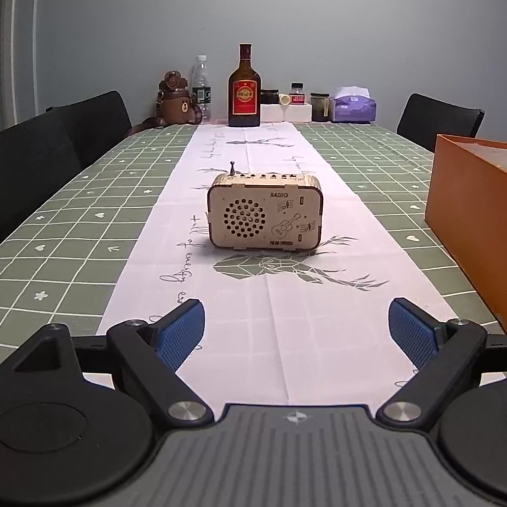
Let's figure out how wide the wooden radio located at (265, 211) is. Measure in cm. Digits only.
8.0
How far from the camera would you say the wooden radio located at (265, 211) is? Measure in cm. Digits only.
36.8
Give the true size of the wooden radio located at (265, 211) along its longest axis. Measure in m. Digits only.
0.118
